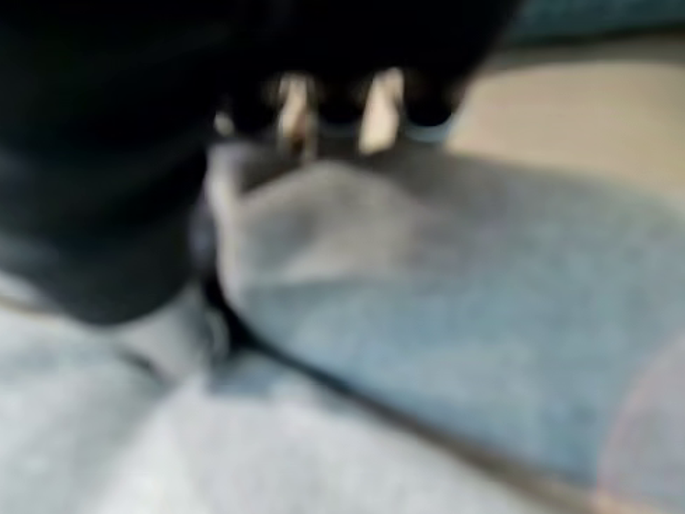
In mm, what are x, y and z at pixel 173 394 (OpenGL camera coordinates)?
(-39, -32, -97)

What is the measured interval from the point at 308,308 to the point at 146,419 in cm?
4.4

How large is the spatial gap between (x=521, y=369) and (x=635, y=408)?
2.2cm

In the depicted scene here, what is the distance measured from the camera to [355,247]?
0.10m

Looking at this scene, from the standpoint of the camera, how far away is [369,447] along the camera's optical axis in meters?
0.09

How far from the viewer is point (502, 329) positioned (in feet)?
0.30

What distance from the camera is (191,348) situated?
92 millimetres

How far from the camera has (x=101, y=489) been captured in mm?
85

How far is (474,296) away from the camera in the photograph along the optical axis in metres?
0.09

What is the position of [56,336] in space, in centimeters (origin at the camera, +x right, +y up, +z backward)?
(-6.5, -1.8, -9.6)

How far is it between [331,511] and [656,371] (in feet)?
0.22

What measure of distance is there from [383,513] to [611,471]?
0.144ft

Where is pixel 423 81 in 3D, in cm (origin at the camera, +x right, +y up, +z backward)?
(1.5, 3.3, -8.9)

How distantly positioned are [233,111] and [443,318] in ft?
0.23

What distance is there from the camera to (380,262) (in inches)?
3.82

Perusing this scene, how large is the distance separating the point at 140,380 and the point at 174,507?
1.14 inches

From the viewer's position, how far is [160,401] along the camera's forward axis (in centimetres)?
9.6

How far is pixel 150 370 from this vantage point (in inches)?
3.77
